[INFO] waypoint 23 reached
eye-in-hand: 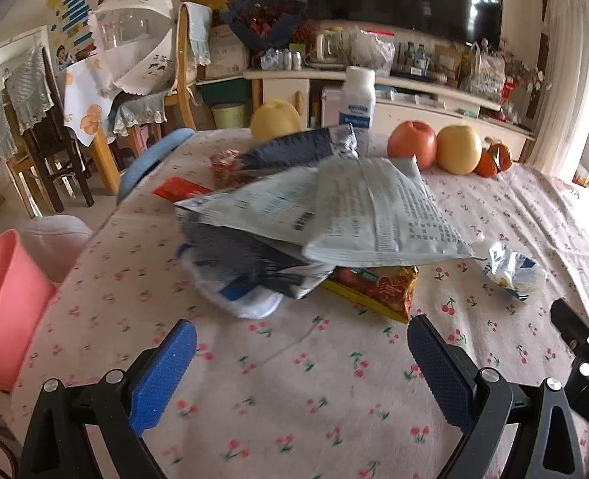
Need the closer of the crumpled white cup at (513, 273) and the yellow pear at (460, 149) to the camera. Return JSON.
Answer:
{"result": "crumpled white cup"}
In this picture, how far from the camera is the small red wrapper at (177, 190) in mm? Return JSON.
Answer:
{"result_mm": 275}
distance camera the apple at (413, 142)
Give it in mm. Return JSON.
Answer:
{"result_mm": 316}
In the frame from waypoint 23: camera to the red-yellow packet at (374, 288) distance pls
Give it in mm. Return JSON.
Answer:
{"result_mm": 186}
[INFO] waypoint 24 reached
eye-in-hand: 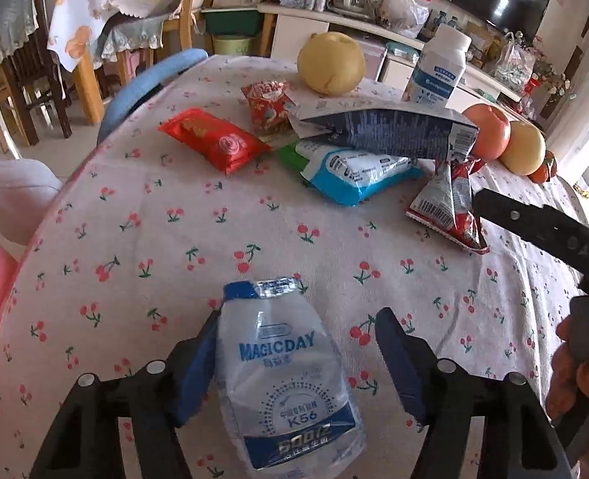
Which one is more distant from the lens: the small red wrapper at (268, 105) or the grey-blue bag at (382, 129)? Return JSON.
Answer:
{"result": "small red wrapper"}
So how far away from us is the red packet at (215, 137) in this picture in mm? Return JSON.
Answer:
{"result_mm": 165}
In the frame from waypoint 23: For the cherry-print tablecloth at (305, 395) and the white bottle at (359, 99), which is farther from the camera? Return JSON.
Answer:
{"result": "white bottle"}
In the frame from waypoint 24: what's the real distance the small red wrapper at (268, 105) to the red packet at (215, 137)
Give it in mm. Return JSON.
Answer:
{"result_mm": 68}
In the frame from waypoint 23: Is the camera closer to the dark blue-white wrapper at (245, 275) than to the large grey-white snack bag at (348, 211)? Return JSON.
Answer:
{"result": false}
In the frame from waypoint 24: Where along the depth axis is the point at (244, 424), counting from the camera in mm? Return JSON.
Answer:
{"result_mm": 71}
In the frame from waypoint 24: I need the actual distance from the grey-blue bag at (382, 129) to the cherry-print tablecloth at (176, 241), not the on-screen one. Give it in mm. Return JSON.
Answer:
{"result_mm": 149}
